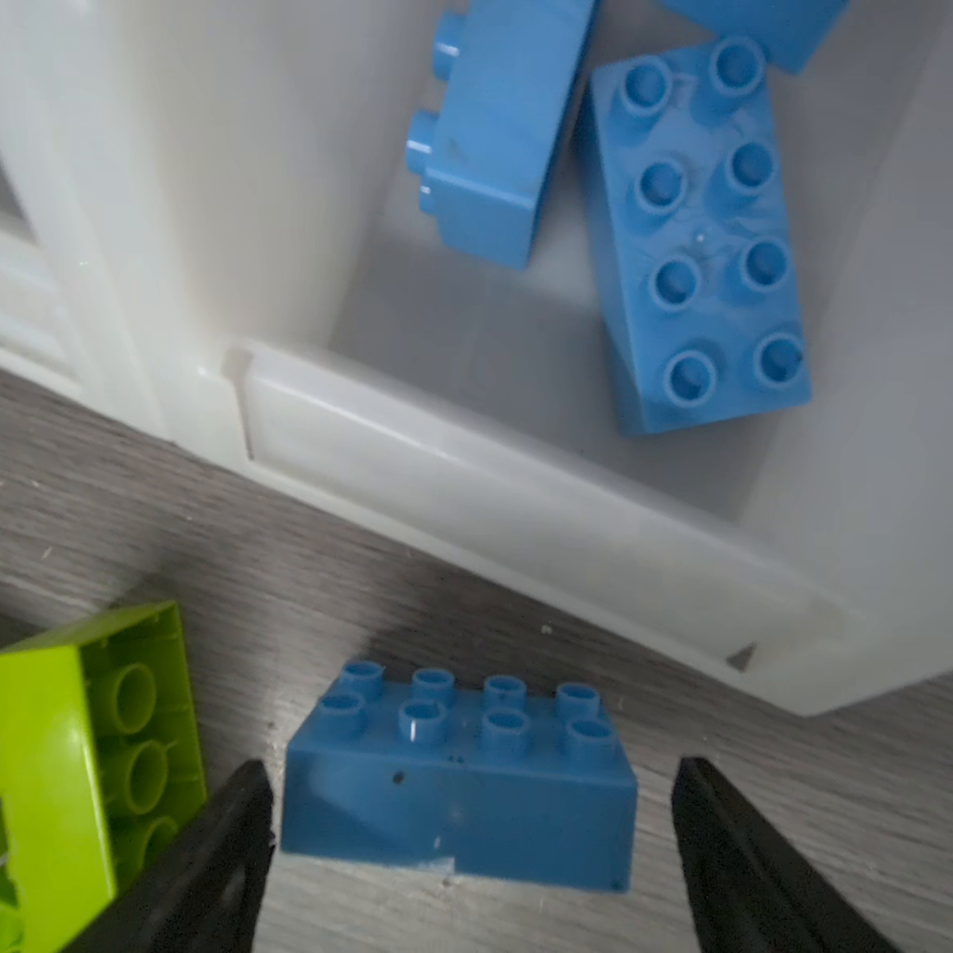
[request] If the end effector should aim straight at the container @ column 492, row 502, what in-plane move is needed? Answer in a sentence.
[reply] In its own frame, the gripper should go toward the container @ column 492, row 502 by 0.003 m right and 0.048 m up.
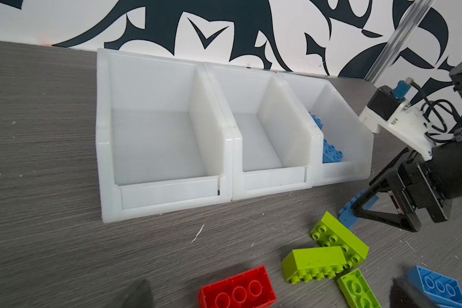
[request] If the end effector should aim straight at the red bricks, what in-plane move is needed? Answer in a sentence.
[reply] In its own frame, the gripper should go toward the red bricks by 0.027 m left and 0.120 m down.
